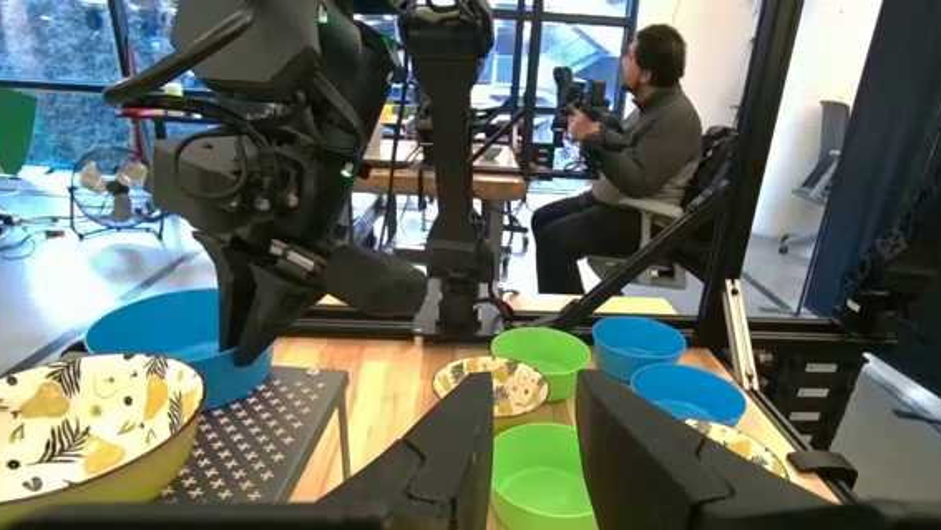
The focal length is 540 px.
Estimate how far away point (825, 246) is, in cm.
280.7
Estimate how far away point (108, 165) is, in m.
3.649
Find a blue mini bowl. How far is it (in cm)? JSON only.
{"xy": [621, 333], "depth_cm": 74.9}
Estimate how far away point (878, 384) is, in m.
2.361
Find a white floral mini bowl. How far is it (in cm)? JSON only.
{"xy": [75, 431], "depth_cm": 29.8}
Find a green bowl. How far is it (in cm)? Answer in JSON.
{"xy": [555, 489], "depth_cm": 49.5}
